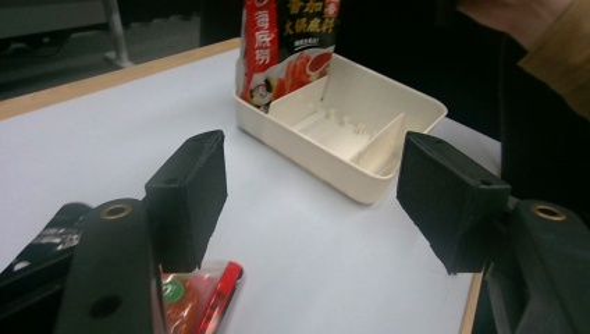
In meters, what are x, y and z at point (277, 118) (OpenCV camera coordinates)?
(-0.022, -0.060, 0.377)

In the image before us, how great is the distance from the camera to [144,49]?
1958mm

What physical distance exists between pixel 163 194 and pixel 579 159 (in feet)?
1.677

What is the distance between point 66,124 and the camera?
1.173ft

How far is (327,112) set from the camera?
1.499ft

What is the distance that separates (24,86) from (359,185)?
6.094ft

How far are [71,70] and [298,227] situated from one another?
6.295 ft

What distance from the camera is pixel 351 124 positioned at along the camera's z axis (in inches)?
17.31

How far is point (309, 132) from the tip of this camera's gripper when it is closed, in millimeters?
317

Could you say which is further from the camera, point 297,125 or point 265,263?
point 297,125

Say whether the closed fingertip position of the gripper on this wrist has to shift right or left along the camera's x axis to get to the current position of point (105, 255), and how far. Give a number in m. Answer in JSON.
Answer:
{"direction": "left", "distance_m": 0.043}

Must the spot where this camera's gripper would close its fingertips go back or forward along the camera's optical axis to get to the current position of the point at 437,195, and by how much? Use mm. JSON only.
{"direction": "back", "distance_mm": 27}

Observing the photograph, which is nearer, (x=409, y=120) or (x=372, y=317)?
(x=372, y=317)

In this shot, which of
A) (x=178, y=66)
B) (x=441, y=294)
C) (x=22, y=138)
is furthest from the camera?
(x=178, y=66)

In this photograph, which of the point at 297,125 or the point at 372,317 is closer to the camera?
the point at 372,317

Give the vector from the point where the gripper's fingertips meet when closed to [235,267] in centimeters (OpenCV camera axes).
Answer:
(-5.4, 8.9, 14.4)

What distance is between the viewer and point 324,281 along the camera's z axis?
0.264 metres

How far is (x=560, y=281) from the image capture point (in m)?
0.048

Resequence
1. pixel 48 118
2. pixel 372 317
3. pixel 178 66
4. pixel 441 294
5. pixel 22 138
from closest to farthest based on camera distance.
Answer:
1. pixel 372 317
2. pixel 441 294
3. pixel 22 138
4. pixel 48 118
5. pixel 178 66

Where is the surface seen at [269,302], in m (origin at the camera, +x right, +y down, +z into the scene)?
(-0.021, 0.109, 0.242)

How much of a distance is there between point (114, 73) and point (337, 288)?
0.470 meters

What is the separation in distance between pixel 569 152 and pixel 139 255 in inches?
20.24

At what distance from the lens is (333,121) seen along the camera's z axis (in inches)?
17.76

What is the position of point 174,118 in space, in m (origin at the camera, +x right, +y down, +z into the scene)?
(-0.160, -0.064, 0.402)

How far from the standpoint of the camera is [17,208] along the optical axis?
0.267 metres

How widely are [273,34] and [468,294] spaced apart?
33.1cm

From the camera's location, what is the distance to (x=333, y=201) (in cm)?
33.9
